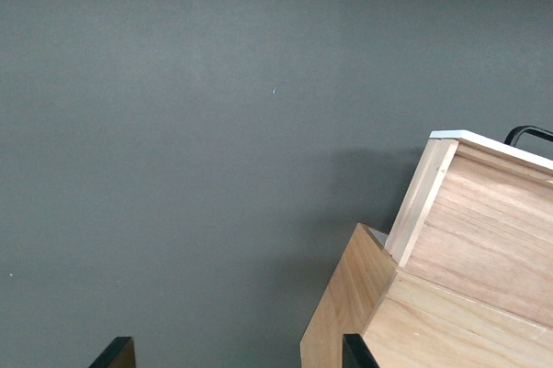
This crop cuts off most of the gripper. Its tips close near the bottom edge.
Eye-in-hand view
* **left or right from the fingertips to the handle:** right
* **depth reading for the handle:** 41.5 cm
